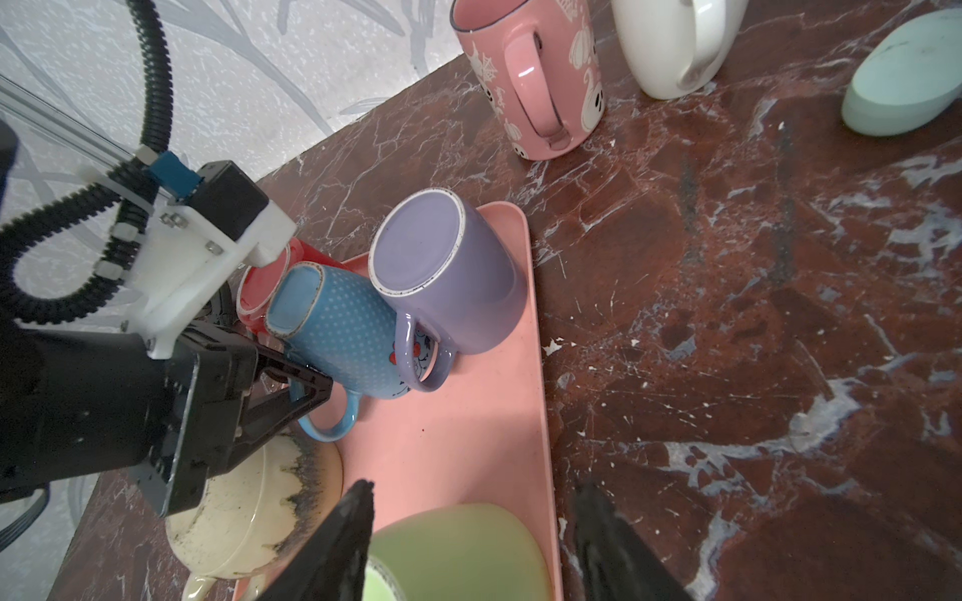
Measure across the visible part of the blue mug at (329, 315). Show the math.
Actual size ≈ 11.1 cm
Edge pixels: (311, 262), (359, 403)
Apparent size = √((359 - 311)² + (403 - 262)²) = 149 px
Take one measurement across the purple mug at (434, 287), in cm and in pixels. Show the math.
Actual size ≈ 11.0 cm
Edge pixels: (385, 219), (481, 352)
Apparent size = √((481 - 385)² + (352 - 219)²) = 164 px
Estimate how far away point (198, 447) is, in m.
0.149
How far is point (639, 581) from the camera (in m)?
0.060
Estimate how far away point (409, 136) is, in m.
0.434
